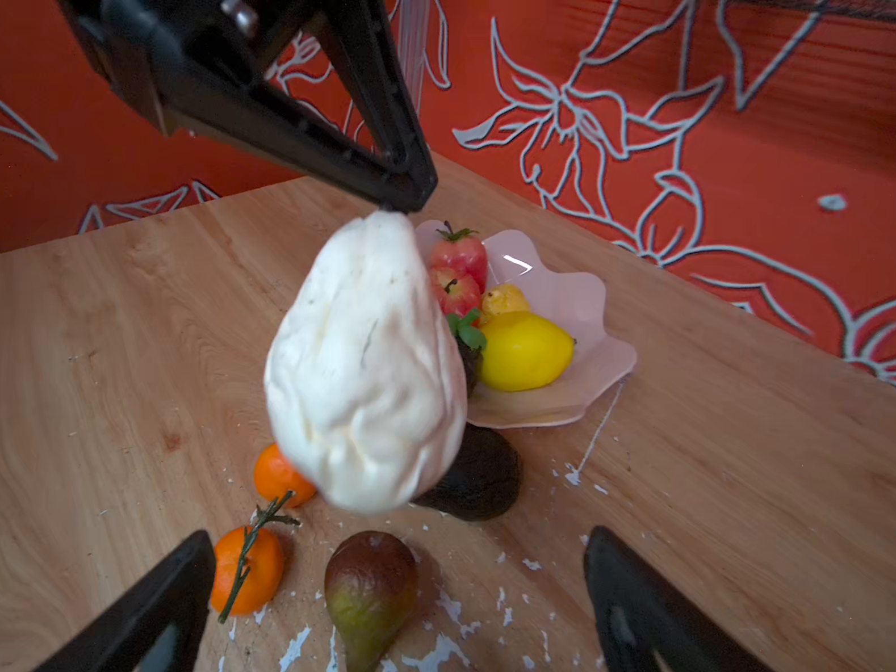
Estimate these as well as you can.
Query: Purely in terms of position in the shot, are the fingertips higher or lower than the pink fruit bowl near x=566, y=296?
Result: The fingertips are lower in the shot.
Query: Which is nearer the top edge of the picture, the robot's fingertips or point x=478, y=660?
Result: The robot's fingertips are nearer the top of the picture than point x=478, y=660.
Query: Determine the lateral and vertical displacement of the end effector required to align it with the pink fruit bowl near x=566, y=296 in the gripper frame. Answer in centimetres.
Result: The alignment correction needed for the pink fruit bowl near x=566, y=296 in gripper coordinates is 16.6 centimetres to the right and 5.6 centimetres down.
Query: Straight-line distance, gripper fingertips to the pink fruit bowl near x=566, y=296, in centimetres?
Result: Distance from the claw tips to the pink fruit bowl near x=566, y=296 is estimated at 35.2 centimetres.
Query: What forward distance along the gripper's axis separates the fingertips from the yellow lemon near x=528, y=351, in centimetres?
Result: To be level with the yellow lemon near x=528, y=351, the gripper must still advance 20.6 centimetres.
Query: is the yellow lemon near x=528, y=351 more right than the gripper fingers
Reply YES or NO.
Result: YES
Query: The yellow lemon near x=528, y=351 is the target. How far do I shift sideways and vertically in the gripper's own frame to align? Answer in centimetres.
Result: The in-plane displacement from the gripper axis to the yellow lemon near x=528, y=351 amounts to 10.0 centimetres to the right and 6.1 centimetres down.
